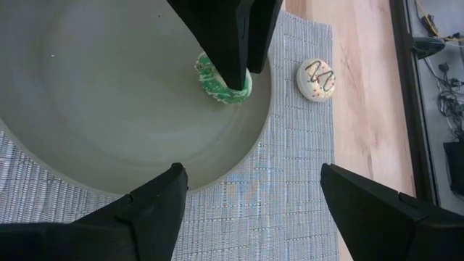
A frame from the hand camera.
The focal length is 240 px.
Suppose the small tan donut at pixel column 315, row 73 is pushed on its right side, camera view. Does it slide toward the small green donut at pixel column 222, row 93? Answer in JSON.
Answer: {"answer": "yes"}
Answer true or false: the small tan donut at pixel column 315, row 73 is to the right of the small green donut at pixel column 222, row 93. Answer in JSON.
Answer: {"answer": "true"}
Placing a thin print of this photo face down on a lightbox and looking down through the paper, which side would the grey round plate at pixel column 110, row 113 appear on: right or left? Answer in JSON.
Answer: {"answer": "right"}
